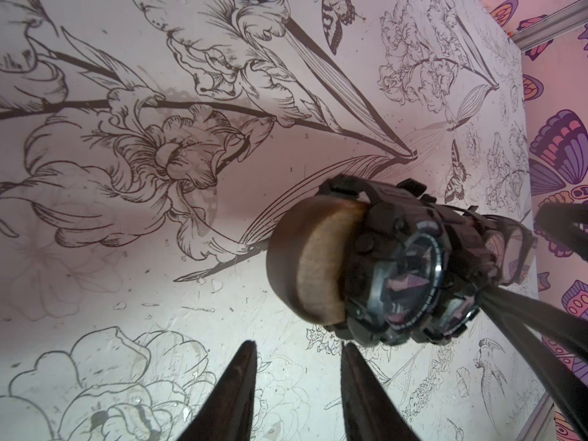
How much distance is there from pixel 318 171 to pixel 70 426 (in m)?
0.194

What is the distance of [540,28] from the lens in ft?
1.700

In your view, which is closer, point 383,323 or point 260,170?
point 383,323

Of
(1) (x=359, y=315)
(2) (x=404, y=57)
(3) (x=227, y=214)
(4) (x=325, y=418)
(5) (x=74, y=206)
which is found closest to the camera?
(1) (x=359, y=315)

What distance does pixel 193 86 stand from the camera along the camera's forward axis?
0.150m

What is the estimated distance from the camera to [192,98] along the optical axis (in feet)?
0.491

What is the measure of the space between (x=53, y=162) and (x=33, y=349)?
77mm

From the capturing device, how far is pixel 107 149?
12.7 cm

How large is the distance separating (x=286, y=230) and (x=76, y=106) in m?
0.119

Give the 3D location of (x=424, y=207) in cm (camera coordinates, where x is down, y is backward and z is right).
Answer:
(-0.5, -10.2, 5.5)

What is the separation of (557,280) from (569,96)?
0.371m

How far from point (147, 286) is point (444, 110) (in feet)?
1.251

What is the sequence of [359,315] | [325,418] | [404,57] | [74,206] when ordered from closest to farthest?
1. [359,315]
2. [74,206]
3. [325,418]
4. [404,57]

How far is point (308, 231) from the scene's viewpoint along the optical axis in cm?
8.7

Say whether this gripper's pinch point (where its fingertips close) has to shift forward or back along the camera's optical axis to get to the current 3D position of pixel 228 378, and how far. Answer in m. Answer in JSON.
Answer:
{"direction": "back", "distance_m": 0.021}

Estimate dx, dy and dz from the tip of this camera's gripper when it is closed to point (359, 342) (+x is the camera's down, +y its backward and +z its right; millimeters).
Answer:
(-3, -3, 24)

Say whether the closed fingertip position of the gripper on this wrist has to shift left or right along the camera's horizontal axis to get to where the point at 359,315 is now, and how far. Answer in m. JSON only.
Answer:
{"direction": "right", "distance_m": 0.021}

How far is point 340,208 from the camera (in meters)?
0.092

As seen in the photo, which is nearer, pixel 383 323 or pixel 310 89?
pixel 383 323

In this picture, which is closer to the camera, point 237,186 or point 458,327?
point 458,327

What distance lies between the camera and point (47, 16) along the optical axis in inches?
4.56

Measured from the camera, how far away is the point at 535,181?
553mm

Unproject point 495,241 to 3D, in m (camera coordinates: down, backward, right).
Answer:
(0.013, -0.162, 0.135)

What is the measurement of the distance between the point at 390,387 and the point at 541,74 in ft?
2.365

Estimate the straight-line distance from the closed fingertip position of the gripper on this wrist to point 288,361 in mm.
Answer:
96

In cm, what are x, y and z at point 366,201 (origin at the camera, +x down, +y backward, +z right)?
(-0.7, -10.0, 3.0)

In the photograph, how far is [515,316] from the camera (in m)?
0.112
